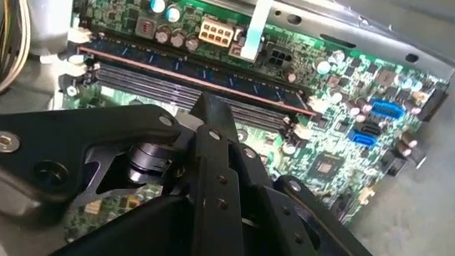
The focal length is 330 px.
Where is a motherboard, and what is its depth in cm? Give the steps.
Pixel: (331, 114)
Endpoints: (91, 36), (422, 161)
Size in pixels = √((422 - 91)² + (161 - 36)²) = 354 px
Real size ≈ 23.2 cm
Distance = focal length × real size / size in pixels = 330 × 23.2 / 354 = 21.6 cm
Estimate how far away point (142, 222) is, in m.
0.075
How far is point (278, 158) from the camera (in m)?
0.247
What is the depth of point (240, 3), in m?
0.201
